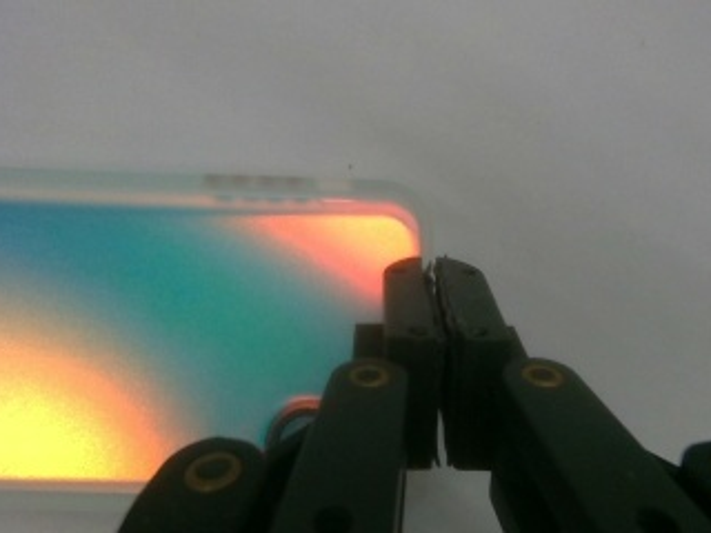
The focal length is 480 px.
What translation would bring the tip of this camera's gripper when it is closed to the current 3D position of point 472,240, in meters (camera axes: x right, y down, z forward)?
(0.015, -0.013, 0.015)

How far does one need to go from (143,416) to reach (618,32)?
0.553 ft

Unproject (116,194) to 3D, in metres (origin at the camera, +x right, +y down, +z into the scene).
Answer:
(-0.049, -0.015, 0.102)

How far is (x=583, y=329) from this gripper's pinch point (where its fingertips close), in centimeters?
4.4

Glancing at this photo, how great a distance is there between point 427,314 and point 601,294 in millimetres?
66

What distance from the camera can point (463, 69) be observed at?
0.465 feet

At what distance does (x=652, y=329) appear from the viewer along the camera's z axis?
0.119m

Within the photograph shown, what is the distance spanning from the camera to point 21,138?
0.134m

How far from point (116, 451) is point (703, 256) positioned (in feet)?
0.487

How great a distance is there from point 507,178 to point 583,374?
0.182ft

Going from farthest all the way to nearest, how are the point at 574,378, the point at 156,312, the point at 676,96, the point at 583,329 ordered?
the point at 676,96 > the point at 583,329 > the point at 156,312 > the point at 574,378

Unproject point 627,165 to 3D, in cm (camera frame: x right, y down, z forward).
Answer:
(7.8, -2.9, 13.3)

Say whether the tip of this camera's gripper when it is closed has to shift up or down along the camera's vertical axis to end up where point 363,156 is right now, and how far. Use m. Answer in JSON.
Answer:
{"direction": "up", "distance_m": 0.037}

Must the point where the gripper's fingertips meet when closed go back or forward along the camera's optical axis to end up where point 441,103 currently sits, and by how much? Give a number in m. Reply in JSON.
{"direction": "forward", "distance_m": 0.027}

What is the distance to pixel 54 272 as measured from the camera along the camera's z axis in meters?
0.101

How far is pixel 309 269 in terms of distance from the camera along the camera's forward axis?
10.1 centimetres

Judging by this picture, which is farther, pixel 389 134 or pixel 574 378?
pixel 389 134

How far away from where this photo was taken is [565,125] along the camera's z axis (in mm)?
137

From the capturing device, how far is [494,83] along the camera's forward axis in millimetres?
141

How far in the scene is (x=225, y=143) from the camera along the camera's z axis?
135mm

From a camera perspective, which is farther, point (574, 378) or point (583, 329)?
point (583, 329)

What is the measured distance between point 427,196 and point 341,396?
0.078 meters

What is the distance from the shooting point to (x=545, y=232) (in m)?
0.127

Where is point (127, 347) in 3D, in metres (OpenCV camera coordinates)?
(-0.045, 0.016, 0.098)

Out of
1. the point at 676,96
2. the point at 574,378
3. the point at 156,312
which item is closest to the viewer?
the point at 574,378

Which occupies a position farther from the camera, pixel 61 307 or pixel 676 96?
pixel 676 96
